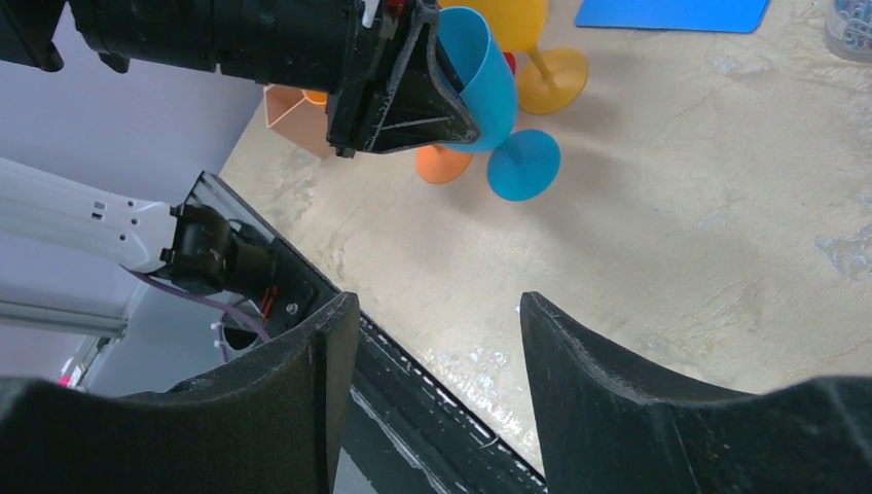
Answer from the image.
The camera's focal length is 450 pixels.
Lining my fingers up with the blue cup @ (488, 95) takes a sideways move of 1.2 inches right.
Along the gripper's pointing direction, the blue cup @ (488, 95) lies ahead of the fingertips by 7.1 inches.
